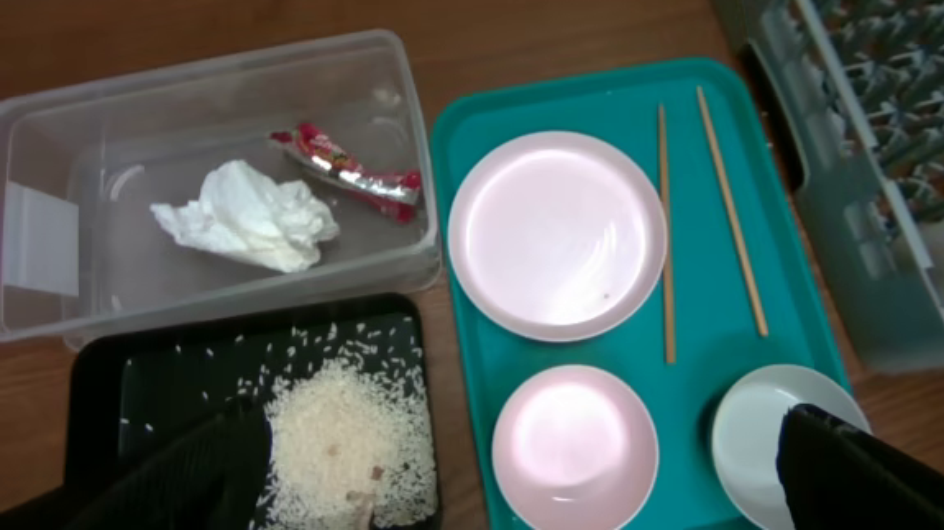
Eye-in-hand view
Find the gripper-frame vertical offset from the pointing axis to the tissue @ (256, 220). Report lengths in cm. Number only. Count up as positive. -10.6
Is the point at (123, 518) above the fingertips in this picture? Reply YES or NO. NO
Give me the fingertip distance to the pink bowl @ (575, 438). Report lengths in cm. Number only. 35.2
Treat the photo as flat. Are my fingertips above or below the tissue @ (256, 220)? below
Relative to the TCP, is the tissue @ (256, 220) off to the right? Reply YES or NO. NO
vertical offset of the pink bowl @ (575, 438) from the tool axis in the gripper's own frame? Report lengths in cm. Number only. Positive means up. -25.7
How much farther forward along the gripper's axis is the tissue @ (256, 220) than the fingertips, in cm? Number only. 32.0
